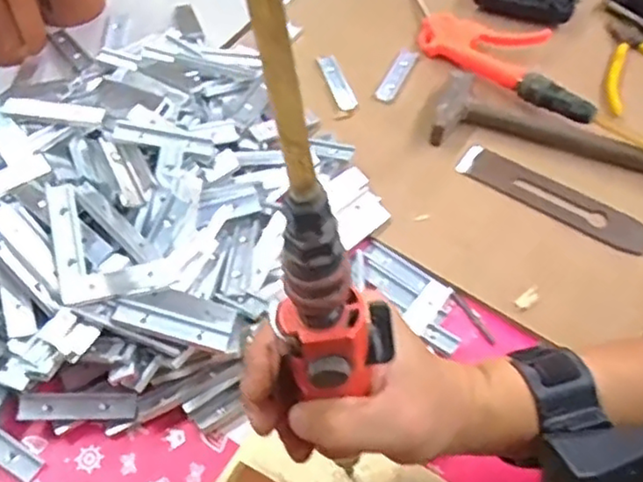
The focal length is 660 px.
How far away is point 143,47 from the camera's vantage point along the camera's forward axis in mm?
628

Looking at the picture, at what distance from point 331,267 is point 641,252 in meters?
0.40

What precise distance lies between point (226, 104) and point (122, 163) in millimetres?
138

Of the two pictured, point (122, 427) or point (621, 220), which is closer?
point (122, 427)

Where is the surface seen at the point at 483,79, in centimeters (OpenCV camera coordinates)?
(16.0, -16.0, 65.6)

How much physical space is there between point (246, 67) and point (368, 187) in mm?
174

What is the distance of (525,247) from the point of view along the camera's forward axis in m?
0.55

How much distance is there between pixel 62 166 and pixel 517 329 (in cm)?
37.4

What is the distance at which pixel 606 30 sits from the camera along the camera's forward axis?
71.2cm

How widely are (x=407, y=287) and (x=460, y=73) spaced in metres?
0.23

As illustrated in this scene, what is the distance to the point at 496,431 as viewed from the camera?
353mm

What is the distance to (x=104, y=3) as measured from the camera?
0.71 meters

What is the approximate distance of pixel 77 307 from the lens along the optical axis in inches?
17.19

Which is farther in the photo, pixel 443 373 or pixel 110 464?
pixel 110 464

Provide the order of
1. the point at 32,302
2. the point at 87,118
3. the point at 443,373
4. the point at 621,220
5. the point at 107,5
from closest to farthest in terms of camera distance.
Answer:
1. the point at 443,373
2. the point at 32,302
3. the point at 87,118
4. the point at 621,220
5. the point at 107,5

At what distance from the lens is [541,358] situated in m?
0.37

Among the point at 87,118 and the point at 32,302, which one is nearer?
the point at 32,302

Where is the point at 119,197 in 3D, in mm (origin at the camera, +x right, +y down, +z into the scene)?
(-150, -32, 483)

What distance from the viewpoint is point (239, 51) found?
657 millimetres

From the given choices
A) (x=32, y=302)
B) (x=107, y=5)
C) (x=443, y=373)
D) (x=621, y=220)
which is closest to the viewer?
(x=443, y=373)

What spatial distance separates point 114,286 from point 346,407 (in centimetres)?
21.5

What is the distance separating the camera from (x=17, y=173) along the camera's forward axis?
48.2 cm

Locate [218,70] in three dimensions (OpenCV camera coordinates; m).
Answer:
(-0.098, -0.163, 0.625)
